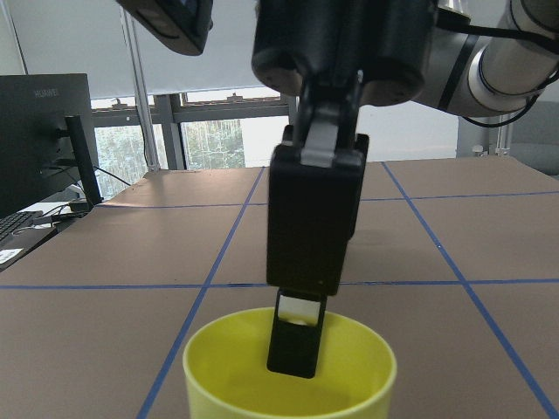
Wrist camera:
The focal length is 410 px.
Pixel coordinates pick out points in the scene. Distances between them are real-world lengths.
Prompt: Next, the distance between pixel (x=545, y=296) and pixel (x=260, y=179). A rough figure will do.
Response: roughly 810 mm

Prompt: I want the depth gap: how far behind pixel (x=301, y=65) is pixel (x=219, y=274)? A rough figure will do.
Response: roughly 507 mm

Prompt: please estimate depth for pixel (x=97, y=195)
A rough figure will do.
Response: roughly 1170 mm

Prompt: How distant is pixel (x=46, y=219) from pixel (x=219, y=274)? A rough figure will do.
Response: roughly 696 mm

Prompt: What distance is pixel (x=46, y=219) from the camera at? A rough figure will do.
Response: roughly 1113 mm

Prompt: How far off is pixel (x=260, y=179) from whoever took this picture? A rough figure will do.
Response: roughly 1218 mm

